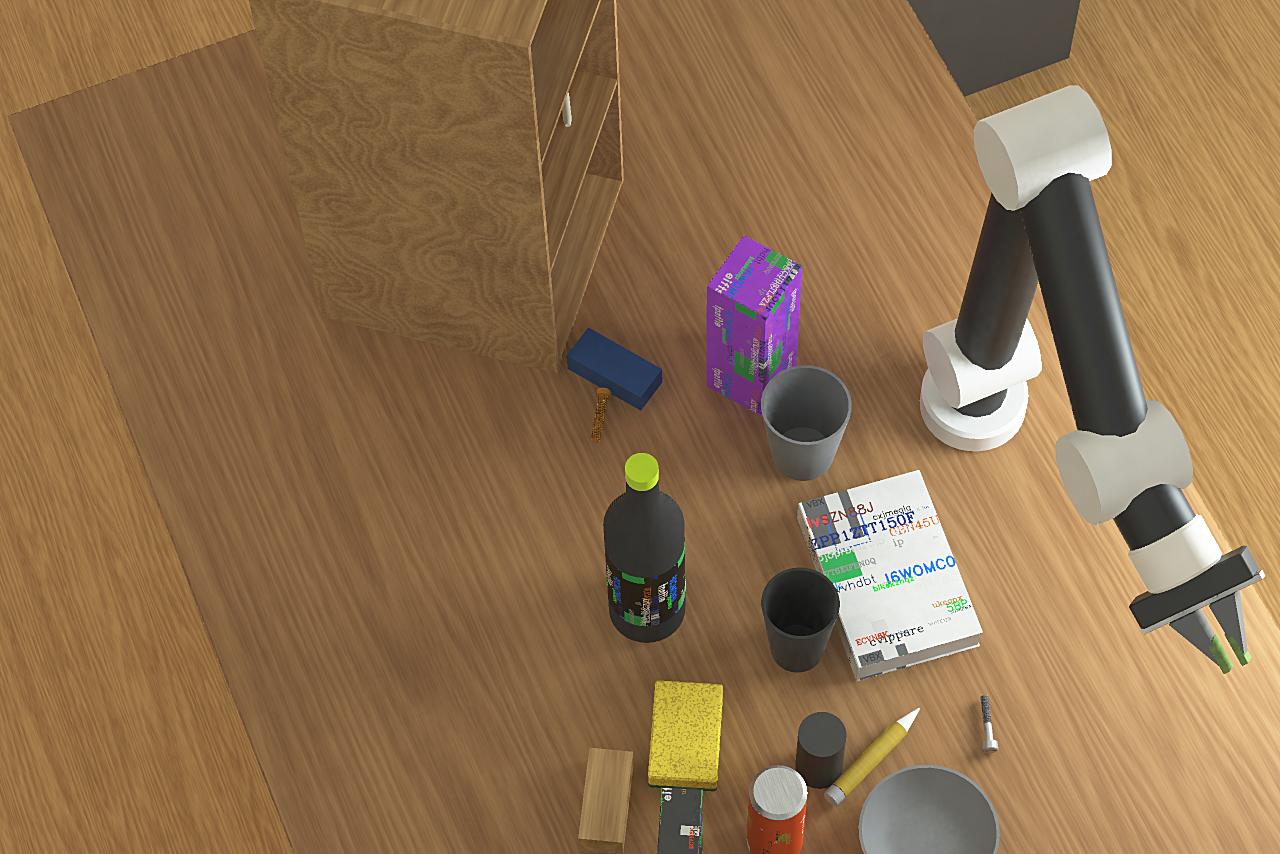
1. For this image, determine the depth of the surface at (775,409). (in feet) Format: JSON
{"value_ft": 9.2}
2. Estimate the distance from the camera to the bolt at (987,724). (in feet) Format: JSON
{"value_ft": 8.8}
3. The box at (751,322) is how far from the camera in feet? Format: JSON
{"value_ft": 8.9}
